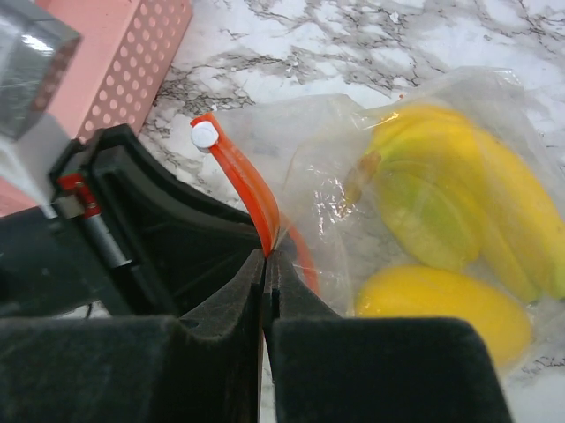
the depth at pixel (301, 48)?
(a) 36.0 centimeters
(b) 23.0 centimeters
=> (a) 36.0 centimeters
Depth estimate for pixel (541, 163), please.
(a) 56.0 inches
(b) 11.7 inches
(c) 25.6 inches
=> (b) 11.7 inches
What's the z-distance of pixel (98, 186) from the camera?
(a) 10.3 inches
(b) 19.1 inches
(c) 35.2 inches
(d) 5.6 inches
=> (d) 5.6 inches
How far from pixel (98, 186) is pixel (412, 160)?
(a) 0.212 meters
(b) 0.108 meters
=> (a) 0.212 meters
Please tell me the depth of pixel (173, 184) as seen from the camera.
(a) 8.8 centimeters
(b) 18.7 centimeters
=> (b) 18.7 centimeters
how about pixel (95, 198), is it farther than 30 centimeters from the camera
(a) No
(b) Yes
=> (a) No
